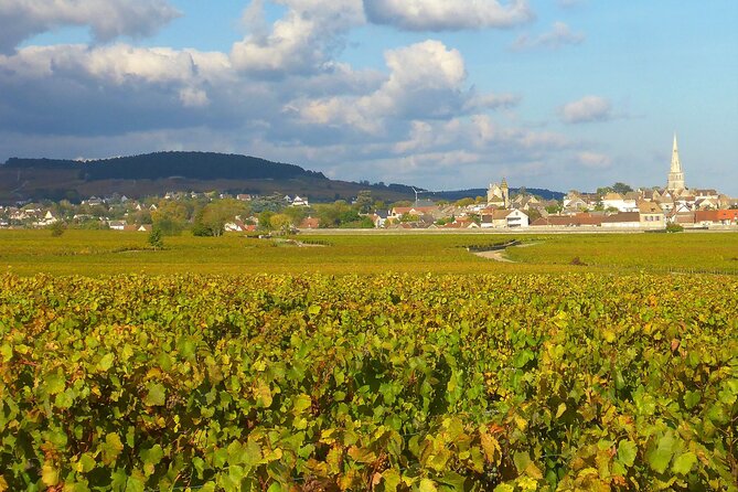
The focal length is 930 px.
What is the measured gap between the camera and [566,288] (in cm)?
2969

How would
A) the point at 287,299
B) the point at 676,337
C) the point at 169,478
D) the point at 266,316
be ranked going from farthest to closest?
the point at 287,299
the point at 266,316
the point at 676,337
the point at 169,478

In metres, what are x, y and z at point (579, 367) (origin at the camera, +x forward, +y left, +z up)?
(11.57, -2.63, -1.52)

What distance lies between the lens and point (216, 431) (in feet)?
26.8

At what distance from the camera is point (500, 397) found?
13.9m

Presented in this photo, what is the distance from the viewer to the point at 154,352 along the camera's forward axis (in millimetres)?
10461

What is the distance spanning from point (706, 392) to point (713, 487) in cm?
448

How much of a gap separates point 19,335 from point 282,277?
20699mm

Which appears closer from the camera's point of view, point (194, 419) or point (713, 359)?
point (194, 419)

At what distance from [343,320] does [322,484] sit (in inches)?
491

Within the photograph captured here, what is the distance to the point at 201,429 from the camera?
8195 mm

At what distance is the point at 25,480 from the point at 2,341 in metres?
3.56

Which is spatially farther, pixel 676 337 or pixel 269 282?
pixel 269 282

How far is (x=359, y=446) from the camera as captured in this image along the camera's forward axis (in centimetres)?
634

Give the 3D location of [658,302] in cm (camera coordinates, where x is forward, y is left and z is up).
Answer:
(2331, -728, -143)

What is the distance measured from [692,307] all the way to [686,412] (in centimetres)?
1334

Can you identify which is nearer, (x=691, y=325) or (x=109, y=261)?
(x=691, y=325)

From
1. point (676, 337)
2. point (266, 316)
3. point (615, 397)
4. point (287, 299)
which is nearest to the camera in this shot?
point (615, 397)

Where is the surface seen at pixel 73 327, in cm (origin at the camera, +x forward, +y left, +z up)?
(1683, 538, -147)

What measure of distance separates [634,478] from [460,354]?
709 centimetres

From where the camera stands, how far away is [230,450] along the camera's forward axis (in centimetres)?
572

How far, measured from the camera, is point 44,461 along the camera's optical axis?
23.0 ft

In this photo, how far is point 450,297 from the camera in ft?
83.6
